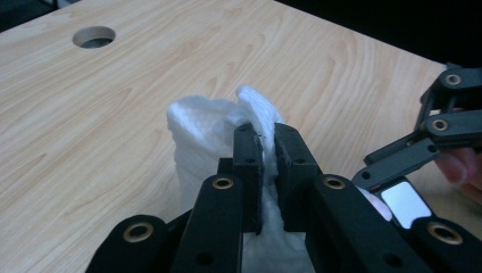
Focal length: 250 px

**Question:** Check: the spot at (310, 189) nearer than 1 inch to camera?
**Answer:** no

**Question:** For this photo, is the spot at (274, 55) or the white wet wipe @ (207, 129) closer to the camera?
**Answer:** the white wet wipe @ (207, 129)

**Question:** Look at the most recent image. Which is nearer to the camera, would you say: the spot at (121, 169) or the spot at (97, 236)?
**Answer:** the spot at (97, 236)

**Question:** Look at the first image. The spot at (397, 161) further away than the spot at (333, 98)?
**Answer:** no

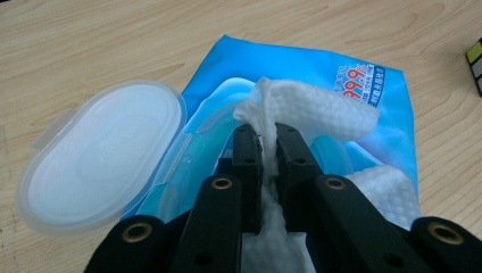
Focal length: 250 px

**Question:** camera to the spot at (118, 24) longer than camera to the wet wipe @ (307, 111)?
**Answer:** yes

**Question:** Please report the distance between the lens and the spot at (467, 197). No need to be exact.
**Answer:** ~6 inches

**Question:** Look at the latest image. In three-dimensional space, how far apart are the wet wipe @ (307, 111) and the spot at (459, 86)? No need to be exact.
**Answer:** ~8 inches

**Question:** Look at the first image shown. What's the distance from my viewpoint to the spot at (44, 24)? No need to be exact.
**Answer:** ~12 inches

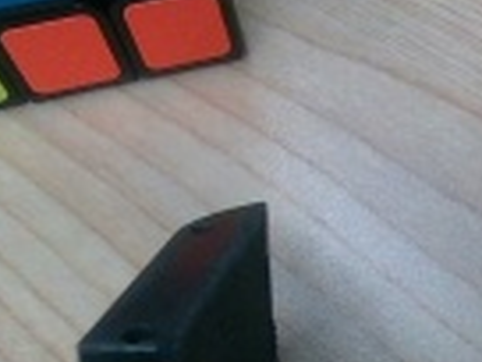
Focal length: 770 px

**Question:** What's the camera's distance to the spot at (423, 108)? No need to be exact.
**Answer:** ~5 inches

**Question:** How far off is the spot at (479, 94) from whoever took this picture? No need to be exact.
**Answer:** ~5 inches

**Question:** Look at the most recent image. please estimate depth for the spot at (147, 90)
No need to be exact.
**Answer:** ~5 inches

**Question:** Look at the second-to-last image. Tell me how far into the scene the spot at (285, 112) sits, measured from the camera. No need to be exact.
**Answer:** ~4 inches

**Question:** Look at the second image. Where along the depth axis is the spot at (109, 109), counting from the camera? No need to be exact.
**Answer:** ~8 inches

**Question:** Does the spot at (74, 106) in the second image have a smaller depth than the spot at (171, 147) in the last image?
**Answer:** no

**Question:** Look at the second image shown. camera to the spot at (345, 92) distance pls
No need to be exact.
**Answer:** ~5 inches

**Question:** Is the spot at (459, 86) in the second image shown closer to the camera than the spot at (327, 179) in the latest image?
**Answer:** no

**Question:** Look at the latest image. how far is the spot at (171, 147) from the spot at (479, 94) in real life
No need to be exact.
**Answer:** ~2 inches

